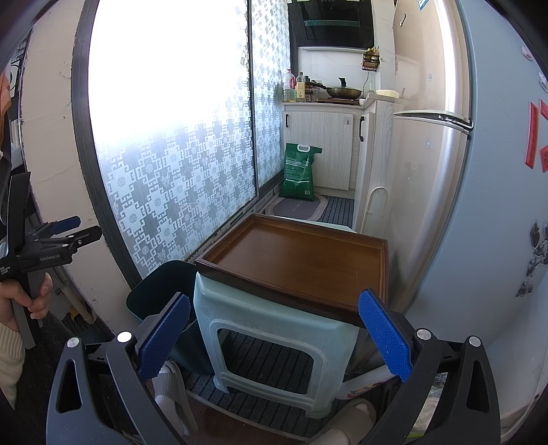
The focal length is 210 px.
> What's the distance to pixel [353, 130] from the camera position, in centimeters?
129.3 cm
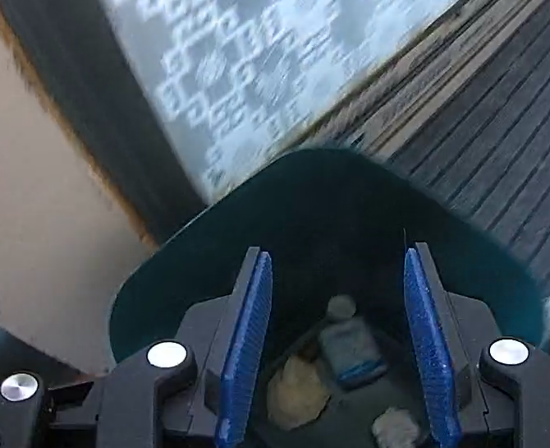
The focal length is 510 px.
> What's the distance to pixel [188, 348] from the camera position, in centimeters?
8.7 cm
